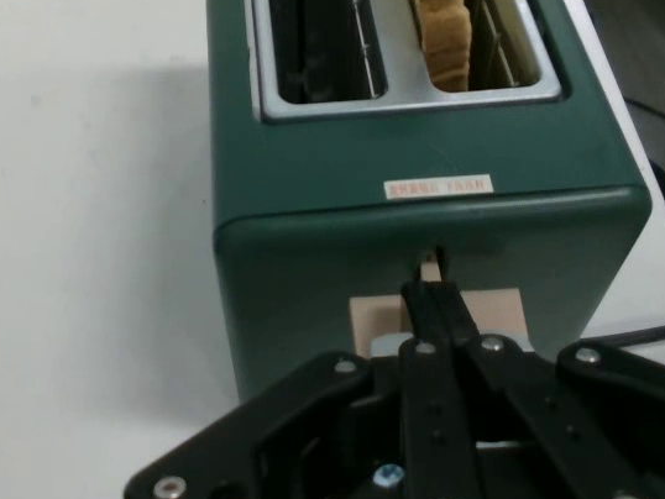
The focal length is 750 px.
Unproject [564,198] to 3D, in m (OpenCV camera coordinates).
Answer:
(0.065, -0.014, 0.212)

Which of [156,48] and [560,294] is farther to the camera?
[156,48]

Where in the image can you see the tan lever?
[499,309]

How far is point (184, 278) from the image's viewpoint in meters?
0.38

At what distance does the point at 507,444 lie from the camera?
0.12m

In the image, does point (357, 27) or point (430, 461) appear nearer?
point (430, 461)

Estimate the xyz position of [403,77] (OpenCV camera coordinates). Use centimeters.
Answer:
(2.2, -5.4, 23.6)

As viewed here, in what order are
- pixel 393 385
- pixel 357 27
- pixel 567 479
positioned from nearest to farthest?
pixel 567 479, pixel 393 385, pixel 357 27

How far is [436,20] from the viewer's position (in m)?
0.23

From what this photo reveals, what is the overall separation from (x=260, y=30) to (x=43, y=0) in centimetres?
31.6

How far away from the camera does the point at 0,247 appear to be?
0.39m

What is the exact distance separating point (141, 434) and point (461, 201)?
0.20m

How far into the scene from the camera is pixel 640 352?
36.7 centimetres

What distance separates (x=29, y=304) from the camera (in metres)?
0.37

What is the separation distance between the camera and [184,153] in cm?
42.9

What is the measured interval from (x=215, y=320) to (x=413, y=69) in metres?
0.18

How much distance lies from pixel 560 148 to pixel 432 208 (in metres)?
0.04

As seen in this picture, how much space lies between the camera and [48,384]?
1.144 ft
